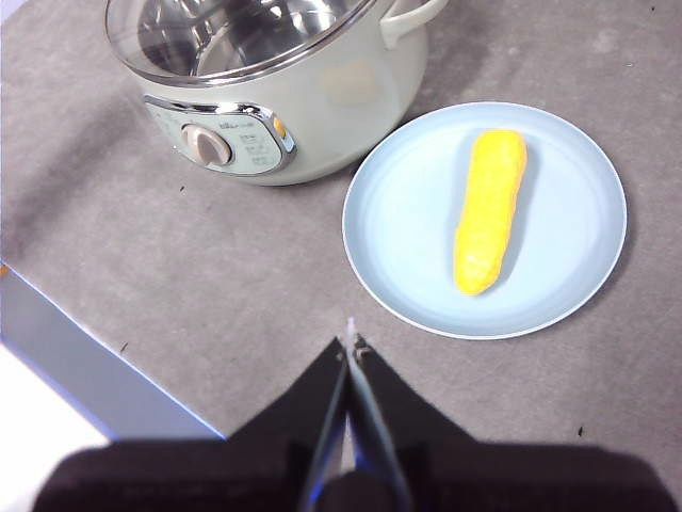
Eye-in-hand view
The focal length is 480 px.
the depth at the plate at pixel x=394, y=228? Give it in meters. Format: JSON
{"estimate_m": 0.383}
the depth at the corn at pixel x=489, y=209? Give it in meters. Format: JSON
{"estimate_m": 0.336}
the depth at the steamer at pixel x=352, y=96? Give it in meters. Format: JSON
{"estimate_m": 0.351}
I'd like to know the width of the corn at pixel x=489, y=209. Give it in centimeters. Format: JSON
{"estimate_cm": 3.6}
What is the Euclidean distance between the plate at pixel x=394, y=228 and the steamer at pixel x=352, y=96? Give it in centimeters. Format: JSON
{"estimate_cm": 10.6}
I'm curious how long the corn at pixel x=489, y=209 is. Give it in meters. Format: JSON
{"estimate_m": 0.128}
